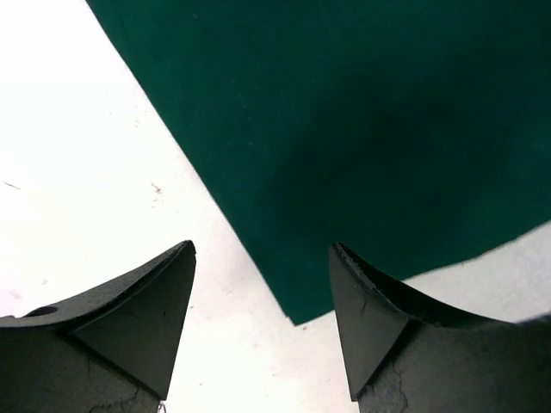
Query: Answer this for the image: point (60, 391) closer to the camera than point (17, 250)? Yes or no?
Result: yes
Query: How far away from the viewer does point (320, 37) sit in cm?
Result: 18 cm
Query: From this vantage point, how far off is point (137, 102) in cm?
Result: 22 cm
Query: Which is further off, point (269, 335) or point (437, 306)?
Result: point (269, 335)
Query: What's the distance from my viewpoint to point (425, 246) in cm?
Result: 21 cm
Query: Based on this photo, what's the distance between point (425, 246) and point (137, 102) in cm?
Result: 21 cm
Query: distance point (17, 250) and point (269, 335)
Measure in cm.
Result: 23 cm
